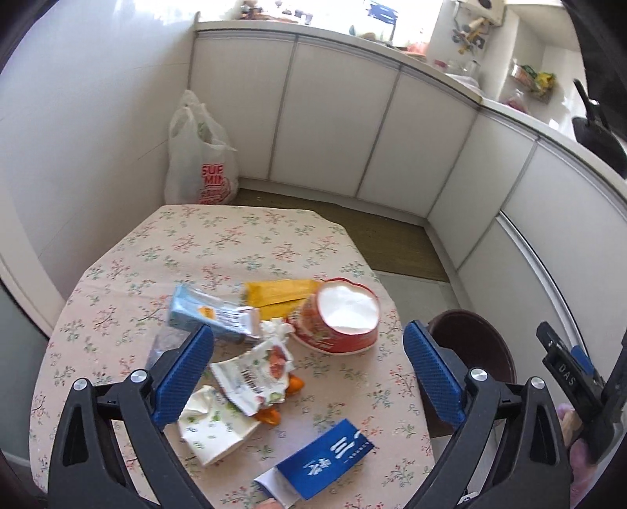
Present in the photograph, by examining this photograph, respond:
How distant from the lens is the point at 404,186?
1022 mm

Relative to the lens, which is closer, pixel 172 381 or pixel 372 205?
pixel 172 381

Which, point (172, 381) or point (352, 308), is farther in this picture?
point (352, 308)

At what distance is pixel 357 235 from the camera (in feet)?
3.34

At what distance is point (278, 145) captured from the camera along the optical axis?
2.969ft

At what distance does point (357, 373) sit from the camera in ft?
1.06

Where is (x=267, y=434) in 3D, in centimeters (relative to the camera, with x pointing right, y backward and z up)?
(-5.0, -23.5, -21.5)

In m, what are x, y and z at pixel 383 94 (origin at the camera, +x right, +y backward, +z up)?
(0.285, -0.738, 0.630)

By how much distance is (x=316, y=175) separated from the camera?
100.7 centimetres

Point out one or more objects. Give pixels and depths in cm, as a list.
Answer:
- desk (117,274): 33.8 cm
- torn snack wrapper (254,371): 26.4 cm
- yellow packet (278,293): 37.6 cm
- light blue carton (208,313): 27.0 cm
- white shopping bag (200,156): 72.4 cm
- blue packet (328,458): 19.5 cm

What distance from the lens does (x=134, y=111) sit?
458 mm

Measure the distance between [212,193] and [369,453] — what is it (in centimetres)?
89.7

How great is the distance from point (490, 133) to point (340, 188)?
2.376 ft

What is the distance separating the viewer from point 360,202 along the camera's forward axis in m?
1.11

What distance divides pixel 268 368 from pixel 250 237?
0.28 meters

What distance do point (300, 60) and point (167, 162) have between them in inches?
24.51

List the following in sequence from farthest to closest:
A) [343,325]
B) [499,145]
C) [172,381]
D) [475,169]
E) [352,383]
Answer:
[475,169] → [499,145] → [352,383] → [343,325] → [172,381]

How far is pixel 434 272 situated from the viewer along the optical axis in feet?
3.14
